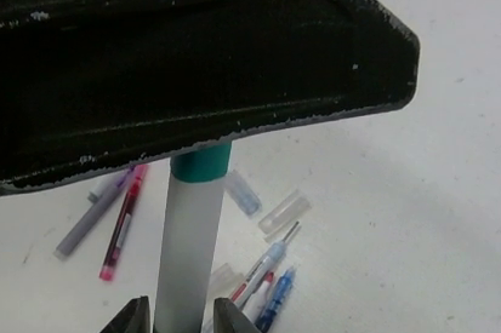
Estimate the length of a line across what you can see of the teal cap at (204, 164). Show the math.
Physical size ≈ 1.2 cm
Edges: (171, 173), (228, 159)
Size in the image = √((228 − 171)² + (173 − 159)²) = 59 px
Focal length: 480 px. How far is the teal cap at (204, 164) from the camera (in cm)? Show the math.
Distance from the camera = focal length × physical size ÷ size in the image = 480 × 1.2 ÷ 59 = 9.8 cm
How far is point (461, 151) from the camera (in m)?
0.33
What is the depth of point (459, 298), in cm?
29.9
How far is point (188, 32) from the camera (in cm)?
7.3
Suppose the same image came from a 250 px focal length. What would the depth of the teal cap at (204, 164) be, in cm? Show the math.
Distance from the camera = focal length × physical size ÷ size in the image = 250 × 1.2 ÷ 59 = 5.1 cm
